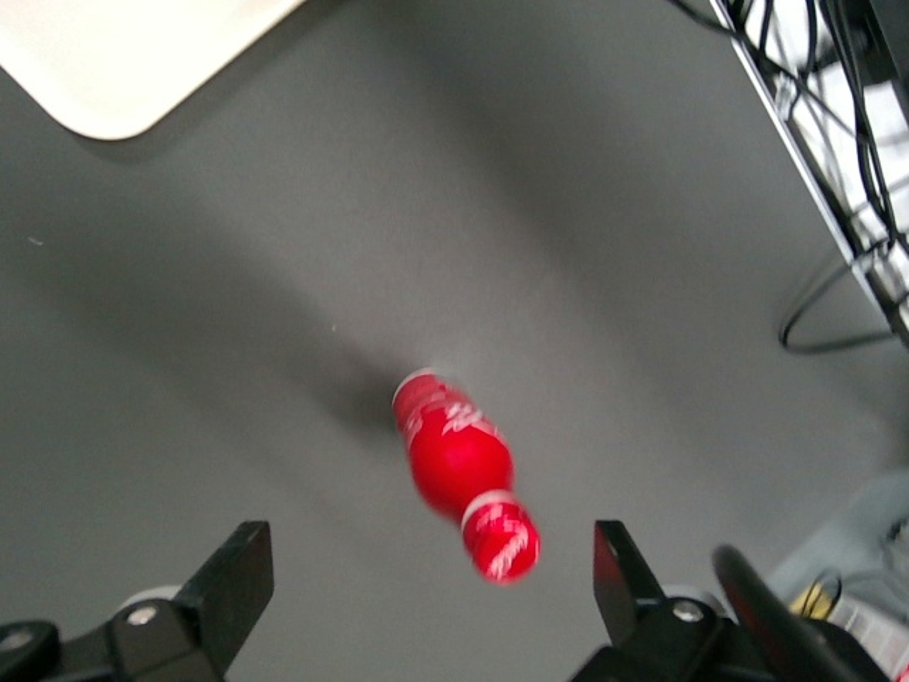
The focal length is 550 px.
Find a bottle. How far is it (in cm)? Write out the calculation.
Location: (462, 468)
Edge pixels: (425, 500), (509, 449)
Span in the image = √((509 − 425)² + (500 − 449)²) = 98 px
Real span ≈ 4.2 cm
Distance from the camera = focal length × real span / span in the image = 550 × 4.2 / 98 = 23.6 cm
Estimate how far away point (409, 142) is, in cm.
34.3
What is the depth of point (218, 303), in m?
0.332
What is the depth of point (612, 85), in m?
0.371
